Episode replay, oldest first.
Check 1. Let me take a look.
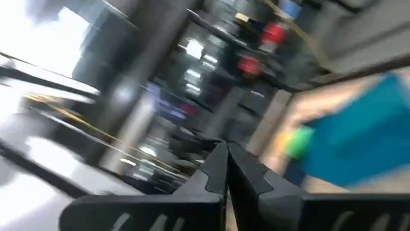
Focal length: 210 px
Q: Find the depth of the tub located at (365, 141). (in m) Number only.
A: 0.37
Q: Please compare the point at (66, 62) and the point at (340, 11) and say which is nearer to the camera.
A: point at (66, 62)
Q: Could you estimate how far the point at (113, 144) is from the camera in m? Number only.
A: 3.56
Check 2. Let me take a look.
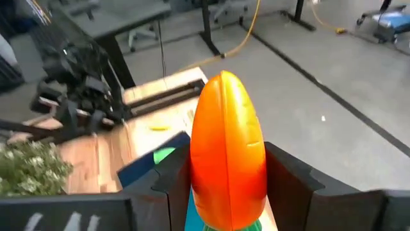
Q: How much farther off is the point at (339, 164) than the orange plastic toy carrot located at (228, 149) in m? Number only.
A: 1.38
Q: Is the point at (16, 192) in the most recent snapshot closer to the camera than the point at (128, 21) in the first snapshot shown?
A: Yep.
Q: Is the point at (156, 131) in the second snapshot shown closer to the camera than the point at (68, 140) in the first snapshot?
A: Yep.
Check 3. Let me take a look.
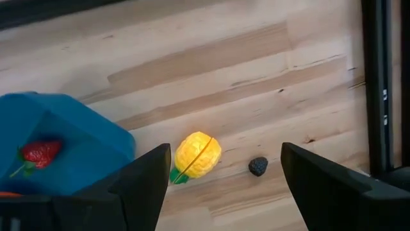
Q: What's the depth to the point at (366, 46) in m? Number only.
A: 0.27
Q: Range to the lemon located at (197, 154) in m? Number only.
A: 0.23
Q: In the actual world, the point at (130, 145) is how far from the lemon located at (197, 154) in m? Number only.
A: 0.08
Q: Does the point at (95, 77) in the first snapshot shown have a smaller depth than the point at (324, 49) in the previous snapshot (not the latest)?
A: Nope.
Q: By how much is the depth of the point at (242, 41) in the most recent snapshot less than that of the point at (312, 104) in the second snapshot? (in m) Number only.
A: 1.63
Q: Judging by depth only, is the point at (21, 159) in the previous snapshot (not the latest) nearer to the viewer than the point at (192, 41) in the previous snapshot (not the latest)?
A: Yep.
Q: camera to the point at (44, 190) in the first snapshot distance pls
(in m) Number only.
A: 2.71
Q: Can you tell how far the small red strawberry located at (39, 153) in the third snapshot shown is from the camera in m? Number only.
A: 0.22
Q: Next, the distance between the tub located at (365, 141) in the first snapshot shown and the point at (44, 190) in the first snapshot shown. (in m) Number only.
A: 3.51
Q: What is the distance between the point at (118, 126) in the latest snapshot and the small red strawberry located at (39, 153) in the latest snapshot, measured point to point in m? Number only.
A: 0.08
